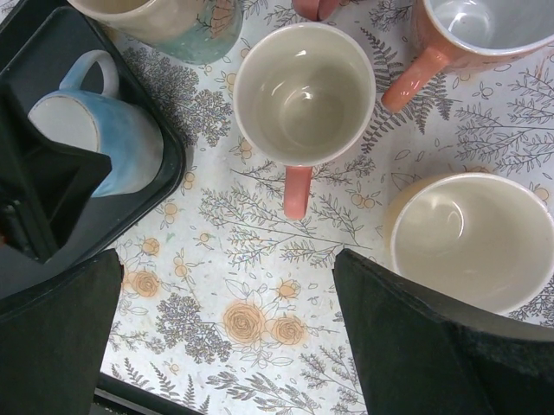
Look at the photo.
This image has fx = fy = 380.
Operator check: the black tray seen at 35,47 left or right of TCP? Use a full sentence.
The side of the gripper that the black tray seen at 35,47 is on is the left.
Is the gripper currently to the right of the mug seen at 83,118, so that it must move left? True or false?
true
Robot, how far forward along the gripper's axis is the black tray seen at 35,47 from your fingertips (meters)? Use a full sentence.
Depth-wise, along the approach, the black tray seen at 35,47 lies in front of the fingers by 0.295 meters.
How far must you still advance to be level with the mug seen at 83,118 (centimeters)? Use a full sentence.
Along where the gripper points, the separation between its tips and the mug seen at 83,118 is 14.6 centimeters.
